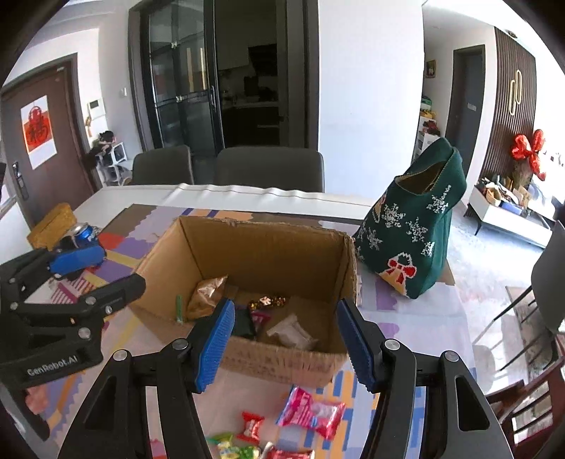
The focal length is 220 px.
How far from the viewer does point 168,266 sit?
0.860 ft

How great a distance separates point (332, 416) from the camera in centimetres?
19.3

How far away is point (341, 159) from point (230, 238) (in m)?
1.181

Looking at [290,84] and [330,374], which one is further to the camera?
[290,84]

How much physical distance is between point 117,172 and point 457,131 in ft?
14.055

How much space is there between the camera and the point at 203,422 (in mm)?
196

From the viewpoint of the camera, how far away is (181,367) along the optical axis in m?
0.062

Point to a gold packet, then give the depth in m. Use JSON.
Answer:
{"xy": [207, 296], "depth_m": 0.300}

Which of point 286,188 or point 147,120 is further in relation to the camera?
point 147,120

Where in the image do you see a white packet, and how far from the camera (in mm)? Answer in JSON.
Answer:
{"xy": [291, 332], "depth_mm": 283}

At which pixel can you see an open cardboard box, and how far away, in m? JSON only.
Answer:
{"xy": [261, 247], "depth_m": 0.279}

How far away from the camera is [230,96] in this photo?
2952 millimetres

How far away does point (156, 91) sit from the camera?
1.262 m

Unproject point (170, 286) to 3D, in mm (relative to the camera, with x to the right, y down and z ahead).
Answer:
(-160, 60, 270)

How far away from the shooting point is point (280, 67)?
1.139 meters

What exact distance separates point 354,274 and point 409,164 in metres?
1.297

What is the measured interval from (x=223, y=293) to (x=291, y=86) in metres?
1.420

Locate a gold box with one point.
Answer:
(53, 226)

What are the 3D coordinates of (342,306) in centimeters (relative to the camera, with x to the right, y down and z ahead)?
(2.9, 3.2, 10.6)

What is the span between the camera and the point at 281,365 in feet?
0.552

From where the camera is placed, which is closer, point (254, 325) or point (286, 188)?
point (254, 325)
